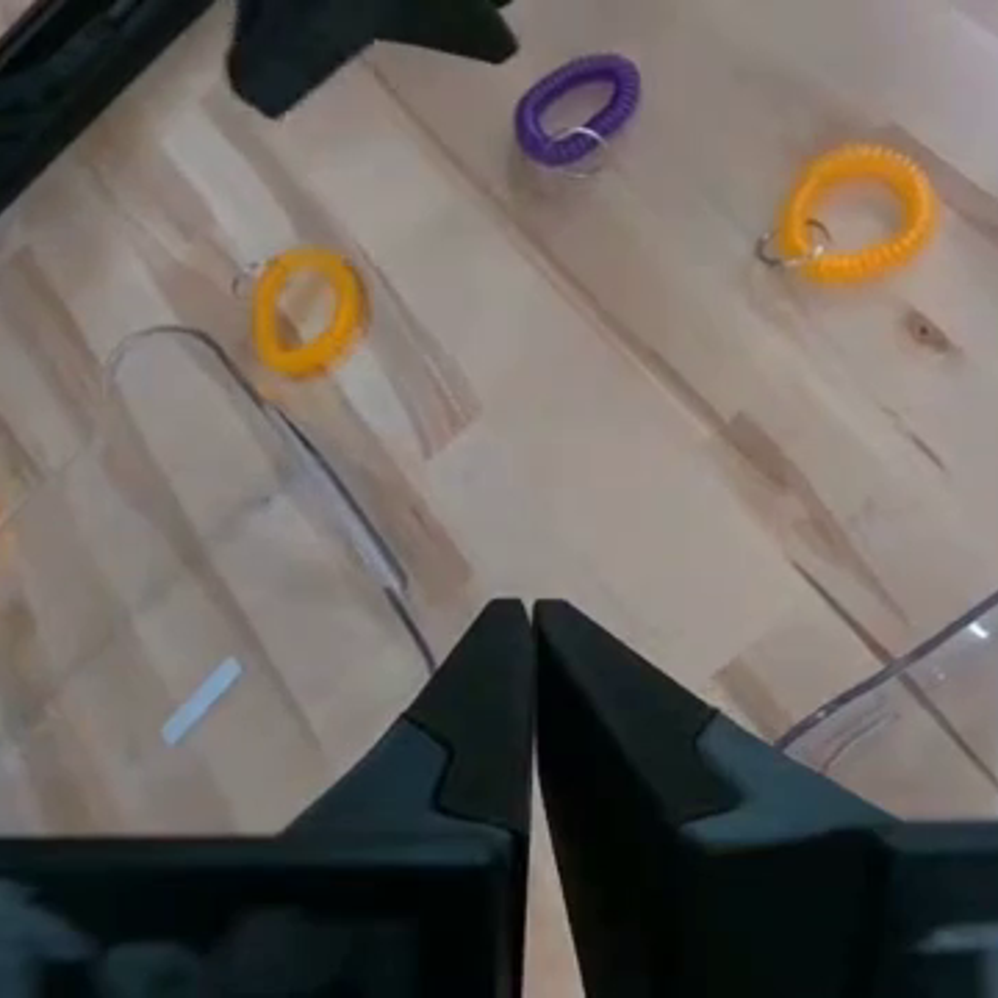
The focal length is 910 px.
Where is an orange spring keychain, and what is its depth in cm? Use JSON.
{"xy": [846, 164], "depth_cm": 32.1}
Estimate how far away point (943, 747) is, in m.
0.27
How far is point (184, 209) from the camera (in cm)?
43.6
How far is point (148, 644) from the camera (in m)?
0.39
